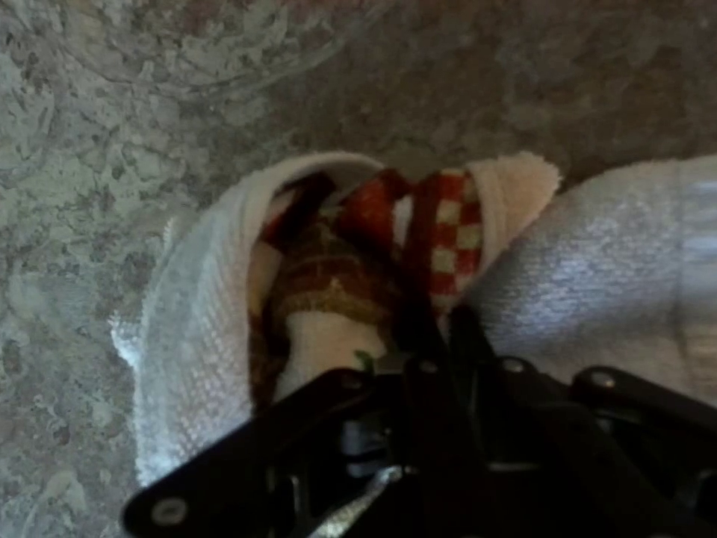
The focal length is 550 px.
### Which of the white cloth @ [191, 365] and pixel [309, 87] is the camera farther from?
Pixel [309, 87] is farther.

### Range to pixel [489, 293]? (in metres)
Depth: 0.149 metres.

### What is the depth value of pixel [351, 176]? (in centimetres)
16.8 centimetres.

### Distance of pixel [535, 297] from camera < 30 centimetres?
yes

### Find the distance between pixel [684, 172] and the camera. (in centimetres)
Roughly 13.6 centimetres from the viewpoint.

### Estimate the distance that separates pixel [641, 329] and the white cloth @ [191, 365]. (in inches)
4.6 inches or so.

